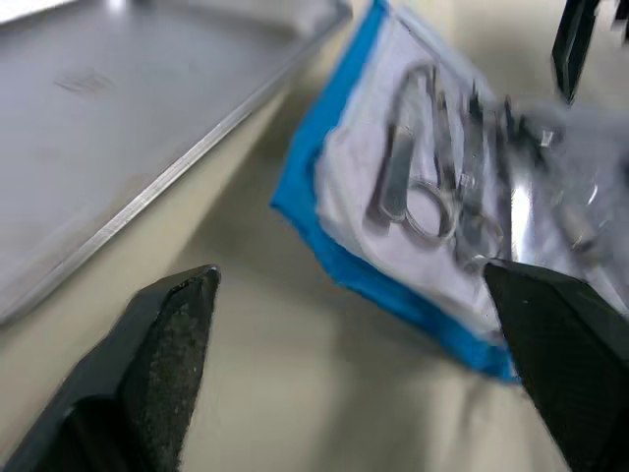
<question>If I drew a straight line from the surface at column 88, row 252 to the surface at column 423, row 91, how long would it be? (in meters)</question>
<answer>0.142</answer>
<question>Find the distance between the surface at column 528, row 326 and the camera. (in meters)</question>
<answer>0.080</answer>
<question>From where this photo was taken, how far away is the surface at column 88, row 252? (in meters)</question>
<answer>0.127</answer>
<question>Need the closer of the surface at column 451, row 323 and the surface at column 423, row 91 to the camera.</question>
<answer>surface at column 451, row 323</answer>
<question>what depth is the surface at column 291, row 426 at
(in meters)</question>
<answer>0.102</answer>
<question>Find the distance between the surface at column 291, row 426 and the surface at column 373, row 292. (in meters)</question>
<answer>0.042</answer>
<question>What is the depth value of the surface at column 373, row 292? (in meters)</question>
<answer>0.106</answer>
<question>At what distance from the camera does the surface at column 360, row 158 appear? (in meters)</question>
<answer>0.113</answer>
